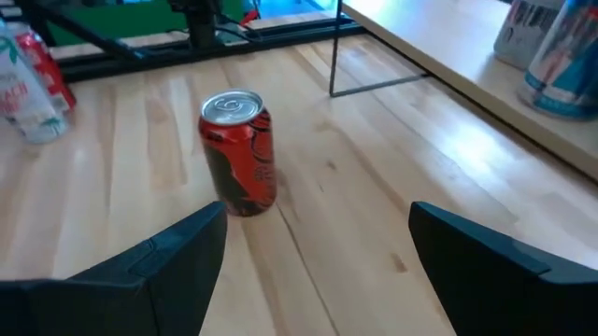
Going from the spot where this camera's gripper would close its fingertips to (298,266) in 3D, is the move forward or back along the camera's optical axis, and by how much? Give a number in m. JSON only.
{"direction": "forward", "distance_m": 0.176}

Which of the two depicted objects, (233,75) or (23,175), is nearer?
(23,175)

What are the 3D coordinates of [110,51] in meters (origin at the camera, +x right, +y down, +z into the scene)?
(-0.333, -0.205, 0.536)

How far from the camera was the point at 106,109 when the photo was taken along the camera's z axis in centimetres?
48.0

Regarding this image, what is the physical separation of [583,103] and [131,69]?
635 mm

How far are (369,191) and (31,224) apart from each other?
0.37 meters

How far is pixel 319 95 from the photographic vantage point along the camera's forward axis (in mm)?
505

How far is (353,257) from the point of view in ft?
0.96

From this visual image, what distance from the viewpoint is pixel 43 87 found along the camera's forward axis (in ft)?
1.30

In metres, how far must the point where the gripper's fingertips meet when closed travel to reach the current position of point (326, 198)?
0.24

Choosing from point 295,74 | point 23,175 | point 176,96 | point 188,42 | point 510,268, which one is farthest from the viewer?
point 188,42

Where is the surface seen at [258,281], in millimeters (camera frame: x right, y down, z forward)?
(-36, 104, 275)

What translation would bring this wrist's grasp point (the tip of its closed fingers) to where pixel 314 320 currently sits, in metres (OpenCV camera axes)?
(0.003, 0.109, 0.142)

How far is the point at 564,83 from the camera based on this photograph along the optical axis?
19.2 centimetres

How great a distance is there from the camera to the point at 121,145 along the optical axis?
0.42 meters

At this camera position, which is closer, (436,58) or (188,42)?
(436,58)

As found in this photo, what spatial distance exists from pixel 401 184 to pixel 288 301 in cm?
19.0

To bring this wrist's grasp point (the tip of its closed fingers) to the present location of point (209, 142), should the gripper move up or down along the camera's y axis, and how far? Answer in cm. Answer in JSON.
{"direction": "up", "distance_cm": 3.9}

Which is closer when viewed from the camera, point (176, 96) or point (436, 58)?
point (436, 58)

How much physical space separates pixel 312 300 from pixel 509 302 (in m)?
0.22

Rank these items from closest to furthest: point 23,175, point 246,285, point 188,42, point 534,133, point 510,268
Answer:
point 510,268 < point 534,133 < point 246,285 < point 23,175 < point 188,42

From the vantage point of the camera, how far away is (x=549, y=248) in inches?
11.67

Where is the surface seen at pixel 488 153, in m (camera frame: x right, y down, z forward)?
(0.252, -0.018, 0.398)

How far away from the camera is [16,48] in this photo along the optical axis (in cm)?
35.6

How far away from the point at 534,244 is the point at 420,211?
0.29 meters

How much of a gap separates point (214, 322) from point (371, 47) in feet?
1.96

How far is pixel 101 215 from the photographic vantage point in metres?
0.33
